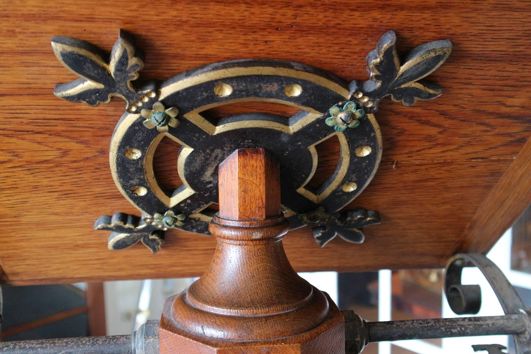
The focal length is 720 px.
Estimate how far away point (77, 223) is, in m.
0.71
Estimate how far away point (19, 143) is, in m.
0.63
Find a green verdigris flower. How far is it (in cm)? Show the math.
Position in the image: (344, 116)
Endpoints: (325, 122), (364, 111)
Size in pixels = √((364 - 325)² + (122 - 111)²) = 41 px
Actual size ≈ 3.4 cm
Distance = focal length · actual size / size in pixels = 720 · 3.4 / 41 = 59.7 cm
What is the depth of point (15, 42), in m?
0.56
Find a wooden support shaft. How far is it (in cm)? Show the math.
Position in the image: (250, 279)
Endpoints: (246, 150), (254, 352)
Size in pixels = √((254 - 246)² + (352 - 150)²) = 202 px
Actual size ≈ 16.8 cm
Distance = focal length · actual size / size in pixels = 720 · 16.8 / 202 = 59.9 cm
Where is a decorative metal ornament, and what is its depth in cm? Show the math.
Position in the image: (243, 129)
Endpoints: (55, 94), (440, 91)
Size in pixels = √((440 - 55)² + (94 - 91)²) = 385 px
Actual size ≈ 32.5 cm
Distance = focal length · actual size / size in pixels = 720 · 32.5 / 385 = 60.8 cm
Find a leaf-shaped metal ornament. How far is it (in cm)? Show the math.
Position in the image: (102, 73)
Endpoints: (53, 52), (158, 94)
Size in pixels = √((158 - 53)² + (94 - 52)²) = 113 px
Actual size ≈ 8.6 cm
Distance = focal length · actual size / size in pixels = 720 · 8.6 / 113 = 54.8 cm
